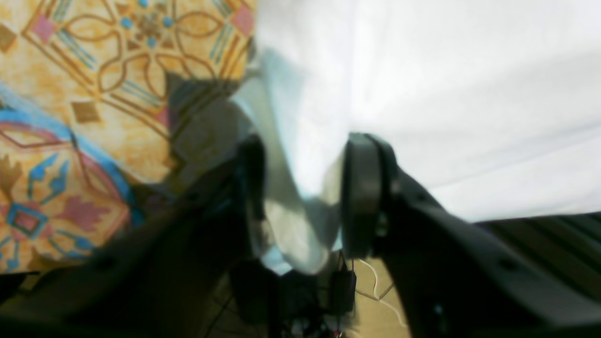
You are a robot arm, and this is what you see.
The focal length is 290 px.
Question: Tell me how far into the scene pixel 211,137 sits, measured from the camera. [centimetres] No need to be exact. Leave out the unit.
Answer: 11

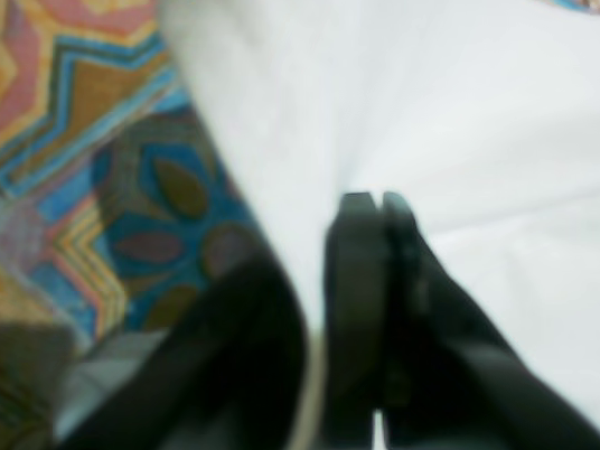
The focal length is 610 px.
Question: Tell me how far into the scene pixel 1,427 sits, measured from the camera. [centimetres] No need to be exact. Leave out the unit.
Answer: 15

